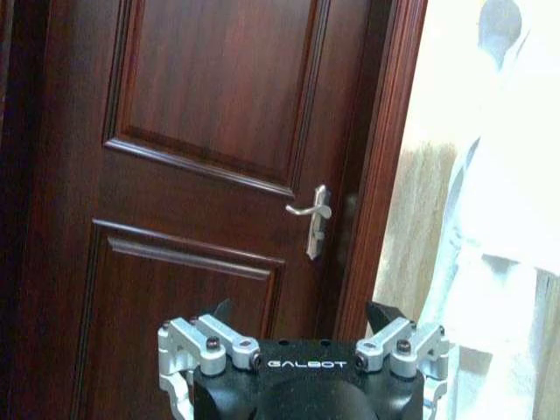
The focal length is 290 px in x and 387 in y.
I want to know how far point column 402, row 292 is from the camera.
28.6 inches, roughly.
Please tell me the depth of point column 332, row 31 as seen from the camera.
About 28.0 inches from the camera.
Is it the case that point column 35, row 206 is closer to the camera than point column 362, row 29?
Yes
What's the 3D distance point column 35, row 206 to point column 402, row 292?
roughly 33.5 inches
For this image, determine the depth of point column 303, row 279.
Point column 303, row 279 sits about 29.9 inches away.
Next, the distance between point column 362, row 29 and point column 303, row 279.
Estimated: 20.1 inches.
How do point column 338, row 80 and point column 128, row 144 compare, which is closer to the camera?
That's point column 128, row 144.
